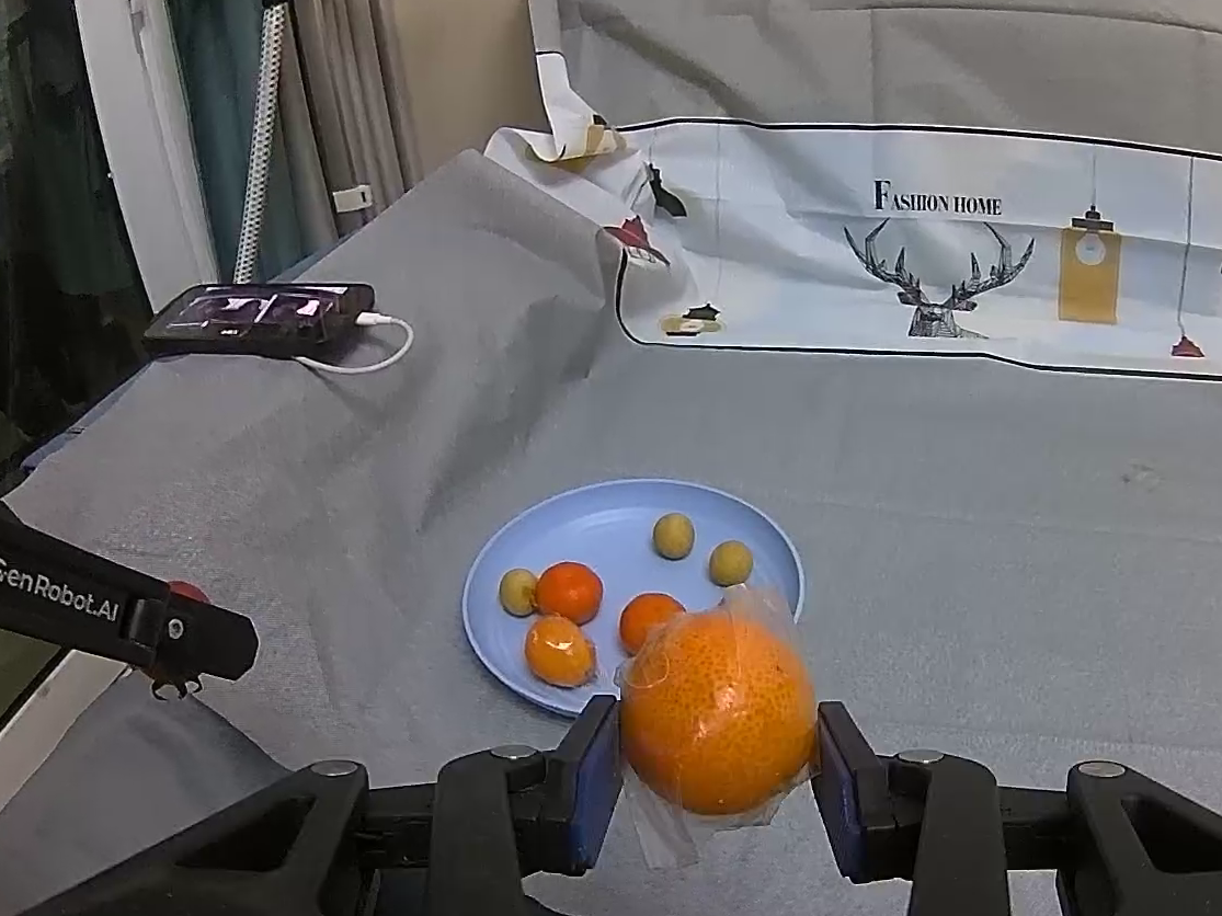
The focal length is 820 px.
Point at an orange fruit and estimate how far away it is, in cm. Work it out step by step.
Position in the image: (717, 718)
Edge pixels: (646, 783), (787, 642)
Size in the image = sqrt((787 - 646)**2 + (783 - 642)**2) = 199 px
Real size ~ 3.2 cm
Depth = focal length * real size / size in the image = 820 * 3.2 / 199 = 13.2 cm
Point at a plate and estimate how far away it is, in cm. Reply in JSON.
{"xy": [602, 525], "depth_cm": 53.6}
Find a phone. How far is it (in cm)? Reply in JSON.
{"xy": [278, 322], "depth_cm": 45.1}
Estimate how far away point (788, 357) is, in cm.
72.4
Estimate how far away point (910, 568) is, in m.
0.511
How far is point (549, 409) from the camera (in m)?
0.640
